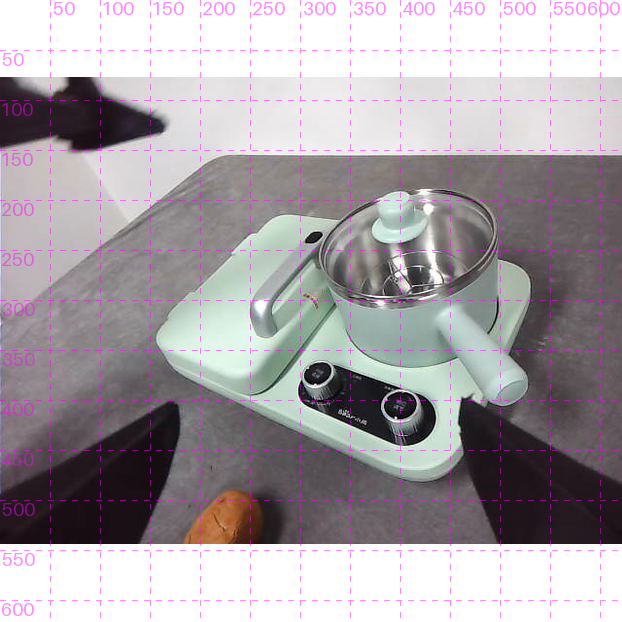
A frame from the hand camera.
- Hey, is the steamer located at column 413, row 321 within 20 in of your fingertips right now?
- Yes.
